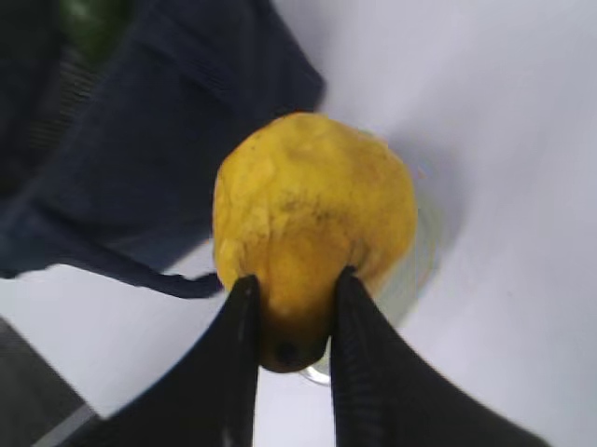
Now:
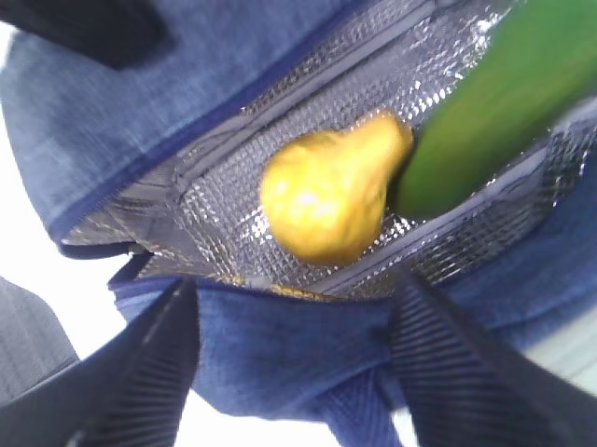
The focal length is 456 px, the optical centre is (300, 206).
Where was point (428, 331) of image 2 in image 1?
on the gripper
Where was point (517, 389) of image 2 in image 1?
on the gripper
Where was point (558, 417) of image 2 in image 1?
on the gripper
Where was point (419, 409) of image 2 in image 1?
on the gripper
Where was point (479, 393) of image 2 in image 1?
on the gripper
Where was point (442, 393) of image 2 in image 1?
on the gripper
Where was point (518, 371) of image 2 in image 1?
on the gripper
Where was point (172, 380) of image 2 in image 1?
on the gripper
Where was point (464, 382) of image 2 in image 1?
on the gripper
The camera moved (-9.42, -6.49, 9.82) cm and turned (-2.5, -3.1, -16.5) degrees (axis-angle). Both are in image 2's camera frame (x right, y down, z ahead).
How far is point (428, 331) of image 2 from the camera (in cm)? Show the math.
Match in image 1: it moves with the camera, so can't triangulate
Depth by eye: about 9.6 cm
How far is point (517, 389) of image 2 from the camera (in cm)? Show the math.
Match in image 1: it moves with the camera, so can't triangulate
Depth by eye: about 7.0 cm
